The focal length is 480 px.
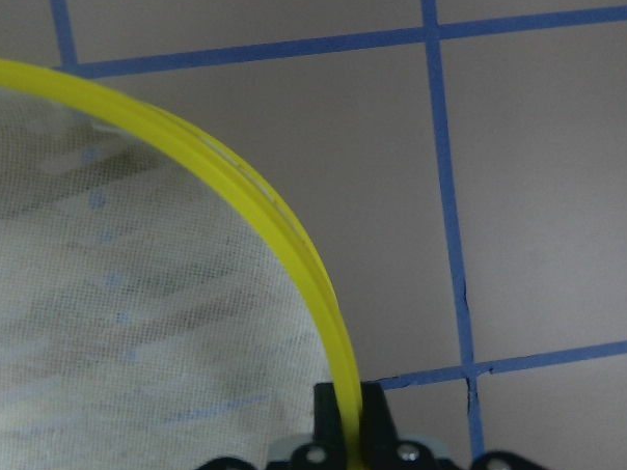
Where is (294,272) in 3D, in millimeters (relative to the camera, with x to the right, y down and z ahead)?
(-6, 11, 144)

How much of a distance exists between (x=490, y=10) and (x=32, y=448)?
36.3 centimetres

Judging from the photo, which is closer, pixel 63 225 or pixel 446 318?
pixel 63 225

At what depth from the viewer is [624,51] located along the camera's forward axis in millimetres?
325

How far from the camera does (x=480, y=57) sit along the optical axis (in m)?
0.32

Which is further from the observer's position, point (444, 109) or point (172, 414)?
point (444, 109)

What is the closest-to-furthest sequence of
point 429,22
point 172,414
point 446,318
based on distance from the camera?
point 172,414 < point 429,22 < point 446,318

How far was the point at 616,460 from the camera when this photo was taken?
36.3cm

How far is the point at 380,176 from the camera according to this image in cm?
32.5

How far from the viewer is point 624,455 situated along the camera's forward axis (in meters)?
0.36

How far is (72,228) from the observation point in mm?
213

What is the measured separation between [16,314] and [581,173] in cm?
35.3

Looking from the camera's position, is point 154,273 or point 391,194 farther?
point 391,194

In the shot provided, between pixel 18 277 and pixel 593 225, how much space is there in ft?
1.17

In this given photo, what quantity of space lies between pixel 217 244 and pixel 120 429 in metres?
0.09

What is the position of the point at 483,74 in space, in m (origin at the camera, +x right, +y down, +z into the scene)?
(0.114, -0.108, 0.321)

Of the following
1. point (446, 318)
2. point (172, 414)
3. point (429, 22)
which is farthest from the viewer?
point (446, 318)

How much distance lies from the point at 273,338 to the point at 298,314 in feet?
0.06

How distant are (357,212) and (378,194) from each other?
0.061ft

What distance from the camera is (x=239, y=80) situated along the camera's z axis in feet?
1.02

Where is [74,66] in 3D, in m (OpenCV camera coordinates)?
(-0.153, -0.108, 0.306)

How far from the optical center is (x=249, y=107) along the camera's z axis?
314 mm

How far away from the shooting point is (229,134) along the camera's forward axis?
1.034ft
